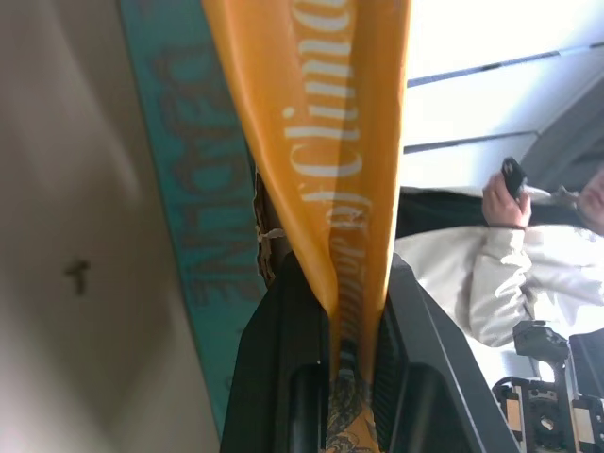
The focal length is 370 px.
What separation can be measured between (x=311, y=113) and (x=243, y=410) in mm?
49

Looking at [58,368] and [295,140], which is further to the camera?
[58,368]

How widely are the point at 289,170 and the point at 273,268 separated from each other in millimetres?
41

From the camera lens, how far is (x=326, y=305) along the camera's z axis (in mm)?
66

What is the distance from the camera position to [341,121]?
6.2 cm

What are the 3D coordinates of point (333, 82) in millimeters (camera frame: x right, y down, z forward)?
(5, -24, 60)

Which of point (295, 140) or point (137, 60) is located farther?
point (137, 60)

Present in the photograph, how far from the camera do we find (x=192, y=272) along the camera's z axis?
134 mm

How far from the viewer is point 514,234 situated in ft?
2.820

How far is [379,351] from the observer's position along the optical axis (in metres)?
0.068

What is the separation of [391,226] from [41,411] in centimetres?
8.4

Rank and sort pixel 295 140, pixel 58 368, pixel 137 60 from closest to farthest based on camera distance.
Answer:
pixel 295 140, pixel 58 368, pixel 137 60

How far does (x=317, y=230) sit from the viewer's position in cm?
6.5

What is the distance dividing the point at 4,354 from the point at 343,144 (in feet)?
0.252

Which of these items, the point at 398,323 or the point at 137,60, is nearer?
the point at 398,323

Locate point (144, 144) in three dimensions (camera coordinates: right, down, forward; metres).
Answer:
(-0.053, -0.028, 0.126)

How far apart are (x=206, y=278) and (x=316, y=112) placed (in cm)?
9.0

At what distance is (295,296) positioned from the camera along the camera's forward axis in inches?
2.65

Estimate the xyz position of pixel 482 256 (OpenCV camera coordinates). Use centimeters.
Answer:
(43.0, 6.7, 88.2)

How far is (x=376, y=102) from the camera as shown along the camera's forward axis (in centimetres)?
5.9

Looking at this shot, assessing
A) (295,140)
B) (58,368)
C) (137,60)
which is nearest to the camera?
(295,140)

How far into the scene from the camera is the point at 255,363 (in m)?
0.061

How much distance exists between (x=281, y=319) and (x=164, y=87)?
96mm
